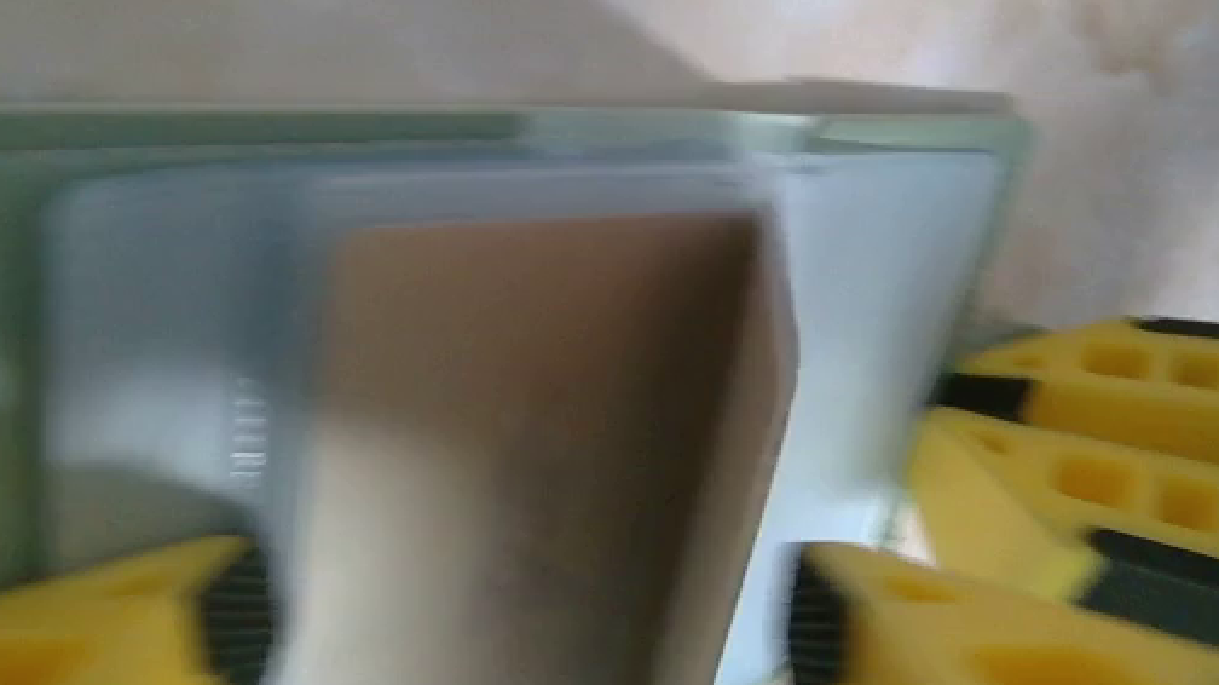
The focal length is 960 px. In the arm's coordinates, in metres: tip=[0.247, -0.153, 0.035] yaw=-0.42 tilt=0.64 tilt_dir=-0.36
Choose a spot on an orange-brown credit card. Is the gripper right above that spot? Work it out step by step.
Orange-brown credit card: at (530, 470)
Where the gripper would land: (433, 495)
Offset right in the picture ≈ 0.012 m
Offset up in the picture ≈ -0.002 m
Picture right, in the arm's axes = (cos(yaw), sin(yaw)) = (cos(-0.42), sin(-0.42)) = (0.913, -0.408)
Picture up, in the arm's axes = (-sin(yaw), cos(yaw)) = (0.408, 0.913)
Move = offset right × picture right + offset up × picture up = 0.012 × (0.913, -0.408) + (-0.002) × (0.408, 0.913) = (0.010, -0.007) m
Goal = tip + move = (0.247, -0.153) + (0.010, -0.007) = (0.257, -0.160) m
Distance to move = √(0.010² + (-0.007)²) = 0.012 m
Lined up (within 0.02 m)? 0.012 < 0.02, so yes
